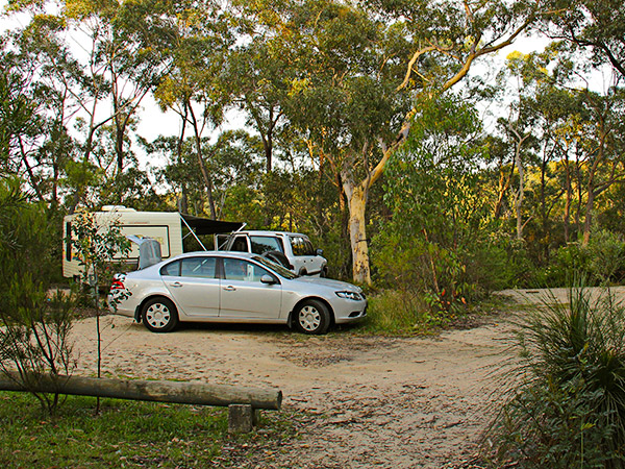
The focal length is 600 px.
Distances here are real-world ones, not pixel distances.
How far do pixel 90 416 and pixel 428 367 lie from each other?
4.05m

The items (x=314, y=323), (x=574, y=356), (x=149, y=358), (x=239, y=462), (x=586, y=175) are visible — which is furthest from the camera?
(x=586, y=175)

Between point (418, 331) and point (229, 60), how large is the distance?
13102 millimetres

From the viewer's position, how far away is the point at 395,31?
21237 mm

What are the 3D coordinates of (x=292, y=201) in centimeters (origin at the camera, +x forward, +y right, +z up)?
(2752, -92, 149)

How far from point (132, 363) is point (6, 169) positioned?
411 cm

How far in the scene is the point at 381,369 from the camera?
7602 mm

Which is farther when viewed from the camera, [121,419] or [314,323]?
[314,323]

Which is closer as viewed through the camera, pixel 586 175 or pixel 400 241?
pixel 400 241

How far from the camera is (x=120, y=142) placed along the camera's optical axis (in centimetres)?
3317

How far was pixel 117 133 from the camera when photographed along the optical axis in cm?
3410

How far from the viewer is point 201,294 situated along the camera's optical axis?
10442 millimetres

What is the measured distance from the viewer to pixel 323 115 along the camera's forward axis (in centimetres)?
1817

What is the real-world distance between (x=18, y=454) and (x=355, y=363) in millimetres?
4570

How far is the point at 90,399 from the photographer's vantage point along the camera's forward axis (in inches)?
247

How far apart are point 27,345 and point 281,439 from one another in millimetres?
2266

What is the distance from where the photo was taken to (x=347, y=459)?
4509 mm

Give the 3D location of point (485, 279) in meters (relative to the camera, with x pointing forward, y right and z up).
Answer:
(13.04, 3.78, -0.99)

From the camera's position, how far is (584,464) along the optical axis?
10.8 ft

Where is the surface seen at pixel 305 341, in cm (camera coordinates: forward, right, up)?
(980, -11, -173)

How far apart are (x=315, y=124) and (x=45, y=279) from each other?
14042 millimetres

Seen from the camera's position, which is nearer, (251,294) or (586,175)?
(251,294)

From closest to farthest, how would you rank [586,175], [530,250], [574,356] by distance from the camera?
[574,356] < [530,250] < [586,175]
